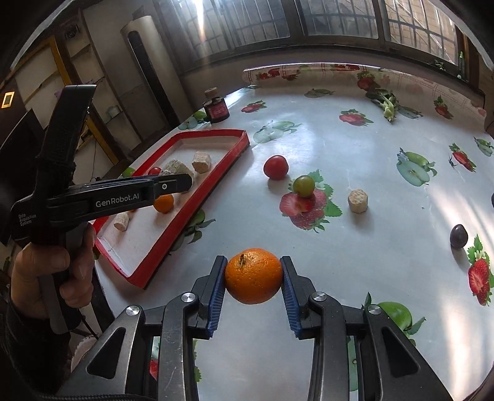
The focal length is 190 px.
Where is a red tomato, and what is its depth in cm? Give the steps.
Position in the image: (275, 166)
Opposite edges: (263, 167), (288, 167)
Span in pixels = 288 − 263 = 25 px
Actual span ≈ 3.4 cm
Distance = focal length × actual span ÷ span in pixels = 190 × 3.4 ÷ 25 = 25.8 cm
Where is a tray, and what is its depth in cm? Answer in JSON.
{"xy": [213, 175], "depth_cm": 26.3}
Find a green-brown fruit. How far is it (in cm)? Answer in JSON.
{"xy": [303, 185], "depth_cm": 21.5}
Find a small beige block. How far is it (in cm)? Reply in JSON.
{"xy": [357, 200], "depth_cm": 18.4}
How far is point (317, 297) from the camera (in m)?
0.073
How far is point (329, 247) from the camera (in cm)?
18.0
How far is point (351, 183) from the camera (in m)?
0.221
